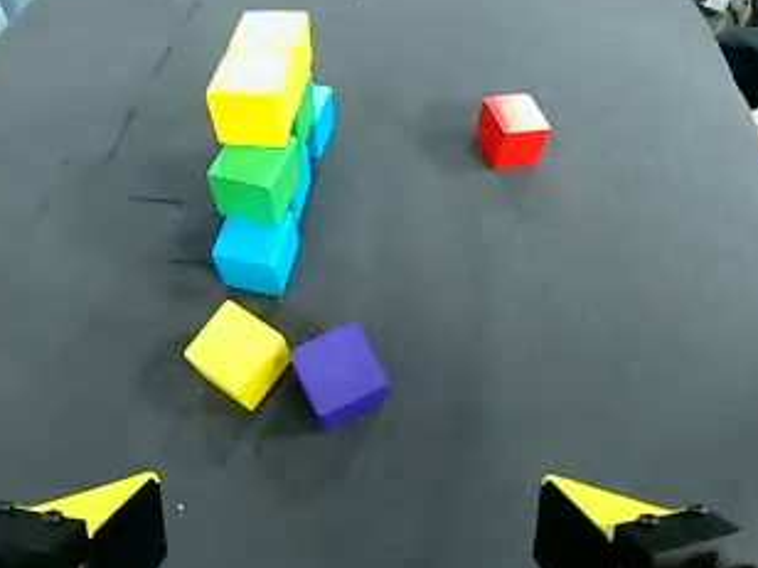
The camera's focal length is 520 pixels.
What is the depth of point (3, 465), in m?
0.206
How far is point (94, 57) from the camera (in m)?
0.340
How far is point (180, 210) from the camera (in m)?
0.271
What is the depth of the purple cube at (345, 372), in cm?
20.4
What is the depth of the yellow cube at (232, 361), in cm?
21.1
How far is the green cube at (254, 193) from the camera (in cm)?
22.4
